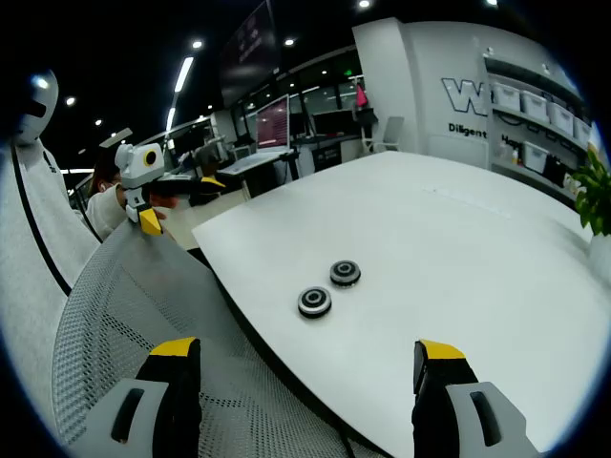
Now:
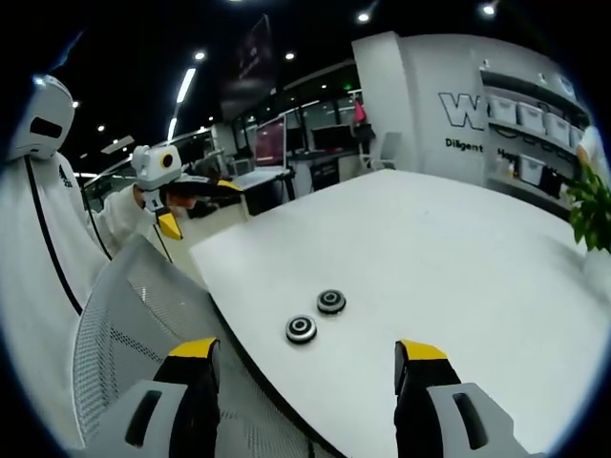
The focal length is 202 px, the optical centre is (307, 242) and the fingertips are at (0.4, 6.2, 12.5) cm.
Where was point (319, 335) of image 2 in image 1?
[334, 308]
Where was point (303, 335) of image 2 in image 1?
[317, 308]
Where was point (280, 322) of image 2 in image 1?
[291, 295]
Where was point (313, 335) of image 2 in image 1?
[328, 308]
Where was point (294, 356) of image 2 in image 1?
[307, 331]
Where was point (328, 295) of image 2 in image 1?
[342, 266]
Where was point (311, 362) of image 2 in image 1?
[326, 338]
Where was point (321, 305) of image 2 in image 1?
[334, 276]
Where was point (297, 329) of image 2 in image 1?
[310, 302]
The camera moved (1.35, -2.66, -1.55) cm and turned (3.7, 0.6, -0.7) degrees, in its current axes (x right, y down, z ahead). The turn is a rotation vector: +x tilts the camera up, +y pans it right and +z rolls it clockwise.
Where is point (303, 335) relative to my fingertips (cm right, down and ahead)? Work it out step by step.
In image 1: (317, 308)
Lens distortion: too large to triangulate
Depth by eye ≈ 24.0 cm
Right of the camera ≈ -0.6 cm
Down from the camera ≈ 12.0 cm
From the fingertips = (right, down, depth) - fingertips = (-0.6, 12.0, 24.0) - (0.4, 6.2, 12.5) = (-1.0, 5.8, 11.5) cm
Would closing now pinch that exact spot? no
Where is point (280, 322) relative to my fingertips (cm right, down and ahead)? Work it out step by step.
In image 1: (291, 295)
Lens distortion: too large to triangulate
Depth by eye ≈ 28.6 cm
Right of the camera ≈ -4.2 cm
Down from the camera ≈ 12.1 cm
From the fingertips = (right, down, depth) - fingertips = (-4.2, 12.1, 28.6) - (0.4, 6.2, 12.5) = (-4.6, 5.9, 16.1) cm
Would closing now pinch that exact spot? no
